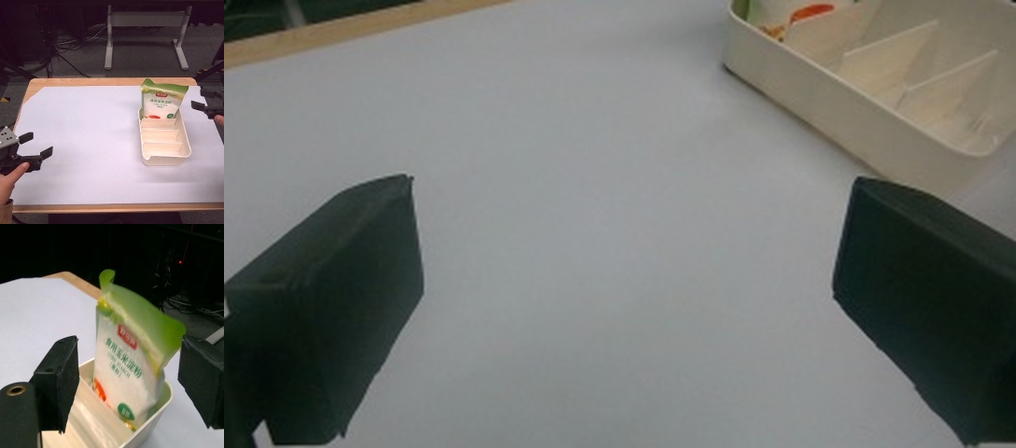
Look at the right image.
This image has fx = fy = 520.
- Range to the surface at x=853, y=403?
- around 25.8 centimeters
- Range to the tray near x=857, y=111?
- around 36.4 centimeters
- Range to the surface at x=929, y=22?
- around 41.9 centimeters
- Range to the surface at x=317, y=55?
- around 39.7 centimeters
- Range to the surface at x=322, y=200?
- around 29.7 centimeters
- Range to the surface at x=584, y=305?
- around 27.5 centimeters
